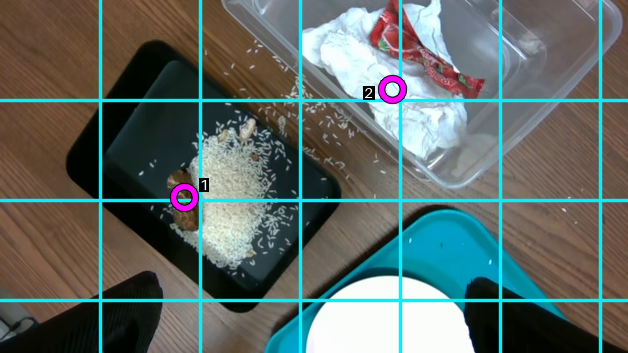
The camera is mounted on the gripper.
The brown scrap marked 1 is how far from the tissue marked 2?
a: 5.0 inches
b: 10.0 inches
b: 10.0 inches
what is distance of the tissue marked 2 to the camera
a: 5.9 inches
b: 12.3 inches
b: 12.3 inches
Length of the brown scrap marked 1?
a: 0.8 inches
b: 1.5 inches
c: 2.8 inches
c: 2.8 inches
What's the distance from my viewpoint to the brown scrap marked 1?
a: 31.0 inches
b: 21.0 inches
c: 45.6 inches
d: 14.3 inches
d: 14.3 inches
